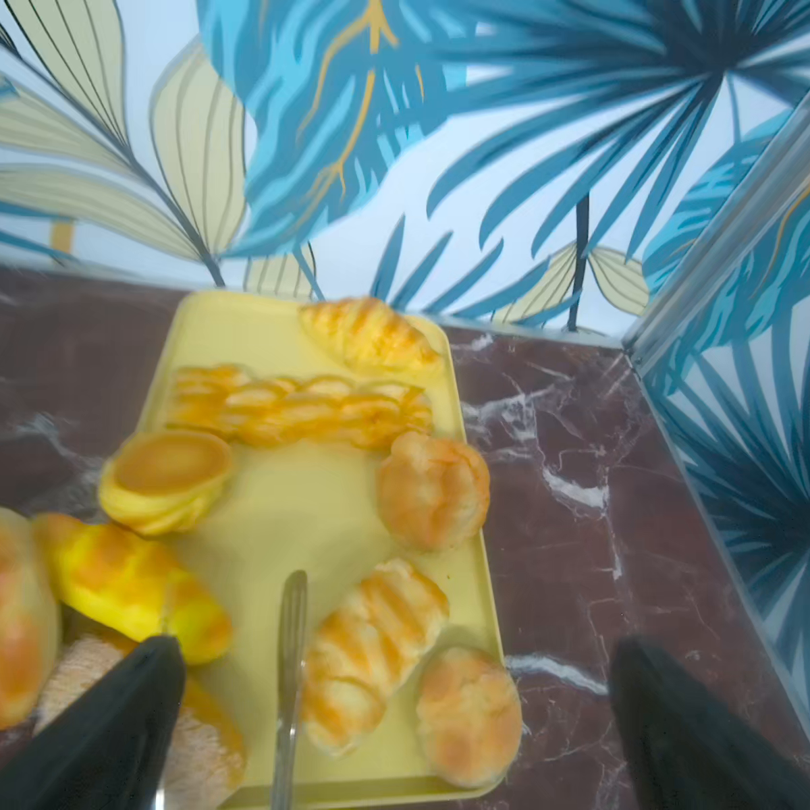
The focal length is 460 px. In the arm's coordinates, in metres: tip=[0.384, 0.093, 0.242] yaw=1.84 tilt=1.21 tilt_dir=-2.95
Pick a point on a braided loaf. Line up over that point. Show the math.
Braided loaf: pixel (297, 410)
Spot straight below the gripper: (313, 776)
Offset right in the picture ~ -0.043 m
Offset up in the picture ~ 0.218 m
Picture right, in the arm's axes = (cos(yaw), sin(yaw)) = (cos(1.84), sin(1.84)) = (-0.266, 0.964)
Picture up, in the arm's axes = (-sin(yaw), cos(yaw)) = (-0.964, -0.266)
Move = offset right * picture right + offset up * picture up = -0.043 * (-0.266, 0.964) + 0.218 * (-0.964, -0.266) = (-0.199, -0.099) m
New position = tip + move = (0.384, 0.093) + (-0.199, -0.099) = (0.185, -0.006) m
Distance to move = sqrt((-0.199)**2 + (-0.099)**2) = 0.222 m
Lined up before moving (within 0.02 m)? 0.222 >= 0.02, so no
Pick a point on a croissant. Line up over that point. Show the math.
Croissant: pixel (373, 336)
Spot straight below the gripper: (313, 776)
Offset right in the picture ~ 0.014 m
Offset up in the picture ~ 0.299 m
Picture right, in the arm's axes = (cos(yaw), sin(yaw)) = (cos(1.84), sin(1.84)) = (-0.266, 0.964)
Picture up, in the arm's axes = (-sin(yaw), cos(yaw)) = (-0.964, -0.266)
Move = offset right * picture right + offset up * picture up = 0.014 * (-0.266, 0.964) + 0.299 * (-0.964, -0.266) = (-0.292, -0.066) m
New position = tip + move = (0.384, 0.093) + (-0.292, -0.066) = (0.092, 0.027) m
Distance to move = sqrt((-0.292)**2 + (-0.066)**2) = 0.299 m
Lined up before moving (within 0.02 m)? 0.299 >= 0.02, so no
